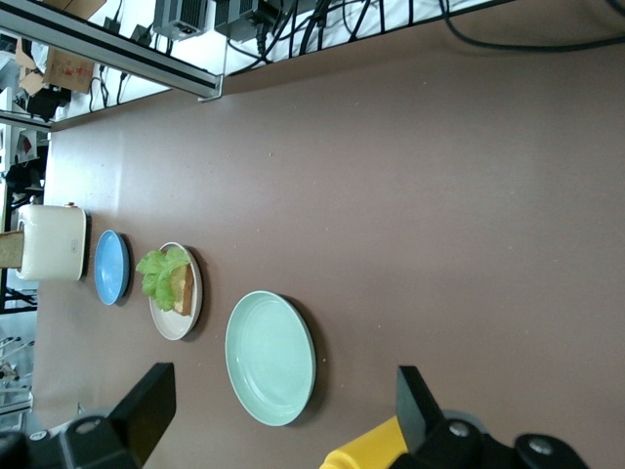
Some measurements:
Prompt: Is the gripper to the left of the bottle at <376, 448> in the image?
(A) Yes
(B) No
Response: A

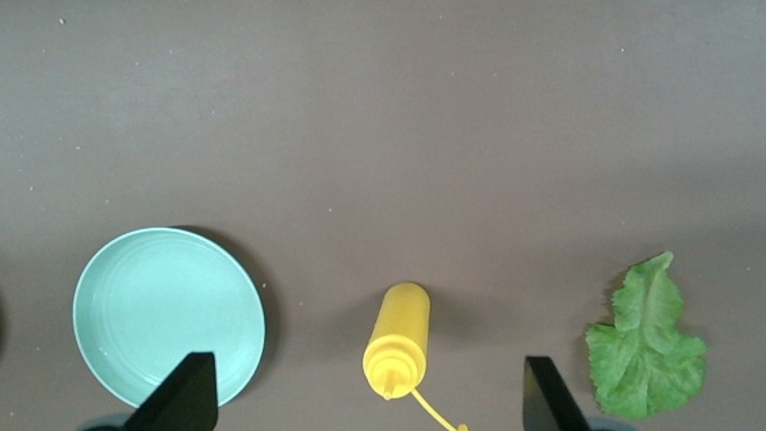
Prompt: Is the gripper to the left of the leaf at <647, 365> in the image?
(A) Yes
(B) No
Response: A

